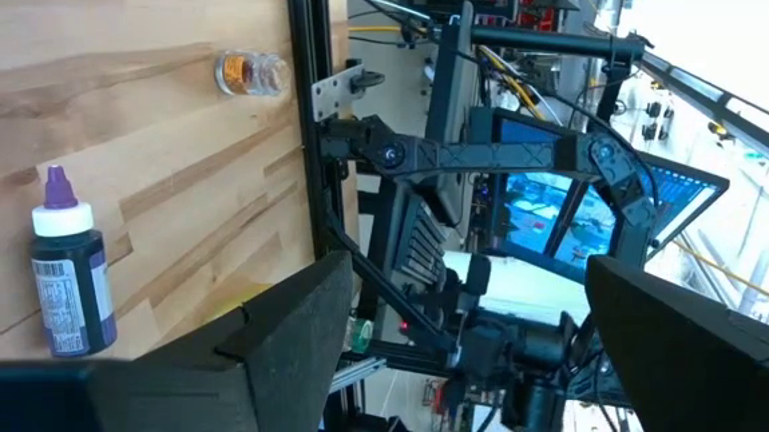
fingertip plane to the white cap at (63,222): 14 centimeters
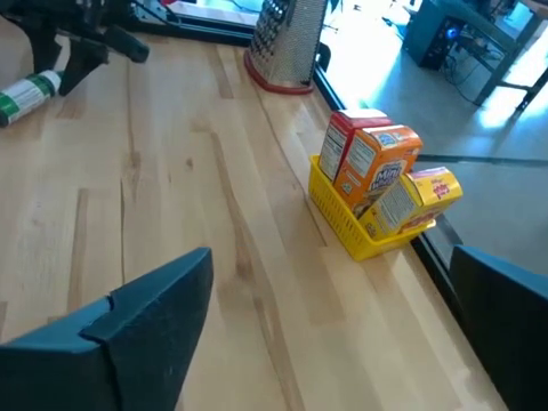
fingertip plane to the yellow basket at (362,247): 30 centimeters
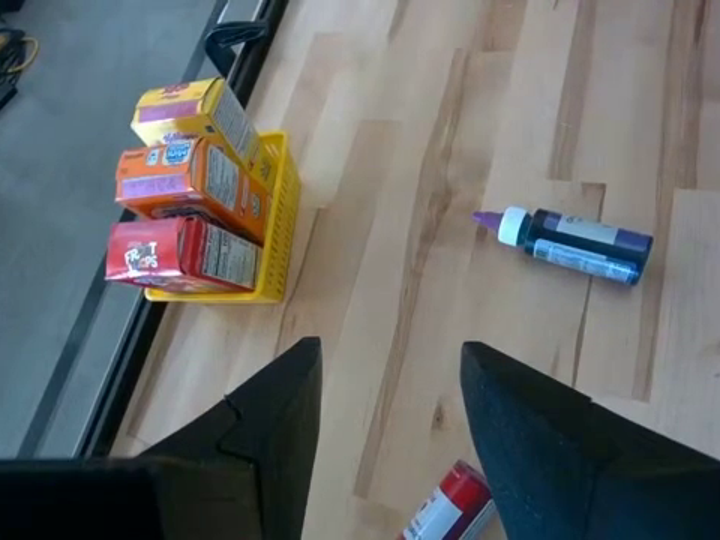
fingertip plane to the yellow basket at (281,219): 30 centimeters
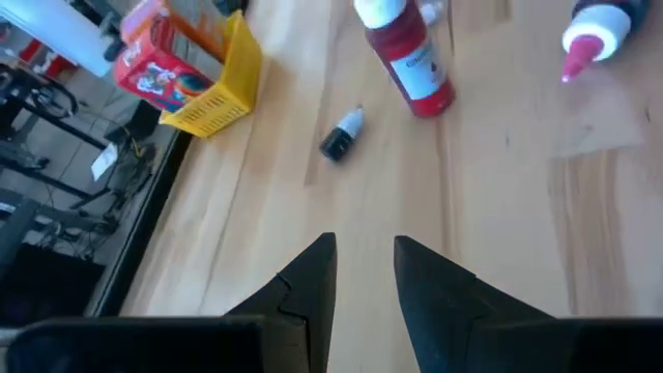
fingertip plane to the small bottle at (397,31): 12 centimeters
